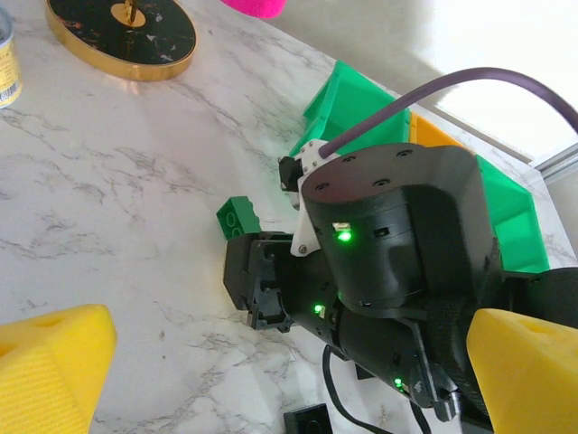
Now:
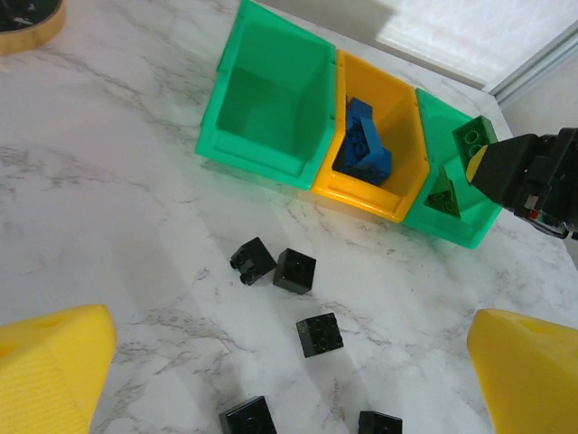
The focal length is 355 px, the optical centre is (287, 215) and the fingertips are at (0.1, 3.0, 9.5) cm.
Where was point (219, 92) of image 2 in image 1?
[316, 134]
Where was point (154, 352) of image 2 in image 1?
[235, 346]
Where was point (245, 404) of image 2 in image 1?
[306, 408]
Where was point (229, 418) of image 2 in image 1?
[296, 416]
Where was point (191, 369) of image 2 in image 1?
[263, 368]
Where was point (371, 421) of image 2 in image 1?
out of view
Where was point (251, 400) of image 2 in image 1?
[311, 406]
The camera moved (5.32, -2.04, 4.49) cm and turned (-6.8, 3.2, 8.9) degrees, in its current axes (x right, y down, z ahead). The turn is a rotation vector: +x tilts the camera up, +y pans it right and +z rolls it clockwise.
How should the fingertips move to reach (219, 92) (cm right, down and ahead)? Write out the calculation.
In image 1: (316, 134)
Lens distortion: small
Corrected for the turn = (316, 134) rotated by (6.8, -3.2, -8.9) degrees = (280, 86)
Shift in x = 280 - 219 = 61 px
Pixels from centre = 280 - 287 = -7 px
Depth = (focal length × move right - pixels from centre × move ahead) / shift = (355 × 5.32 - (-7) × 4.49) / 61 = (1888.6 - (-31.43)) / 61 = 1920.03 / 61 = 31.5 cm
Right of the camera = (x - centre x) × depth / focal length = (219 - 287) × 31.5 / 355 = -6.0 cm
Down from the camera = (y - centre y) × depth / focal length = (92 - 215) × 31.5 / 355 = -10.9 cm
Offset = (right, down, depth) - fingertips = (-6.0, -10.9, 31.5) - (0.1, 3.0, 9.5) = (-6.1, -13.9, 22.0) cm
Would the fingertips close on that exact spot? no
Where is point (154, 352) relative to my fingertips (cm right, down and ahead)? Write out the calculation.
In image 1: (235, 346)
Lens distortion: small
Corrected for the turn = (235, 346) rotated by (6.8, -3.2, -8.9) degrees = (234, 309)
Shift in x = 234 - 154 = 80 px
Pixels from centre = 234 - 287 = -53 px
Depth = (focal length × move right - pixels from centre × move ahead) / shift = (355 × 5.32 - (-53) × 4.49) / 80 = (1888.6 - (-237.97)) / 80 = 2126.57 / 80 = 26.6 cm
Right of the camera = (x - centre x) × depth / focal length = (154 - 287) × 26.6 / 355 = -10.0 cm
Down from the camera = (y - centre y) × depth / focal length = (352 - 215) × 26.6 / 355 = 10.3 cm
Offset = (right, down, depth) - fingertips = (-10.0, 10.3, 26.6) - (0.1, 3.0, 9.5) = (-10.1, 7.3, 17.1) cm
Would the fingertips close on that exact spot? no
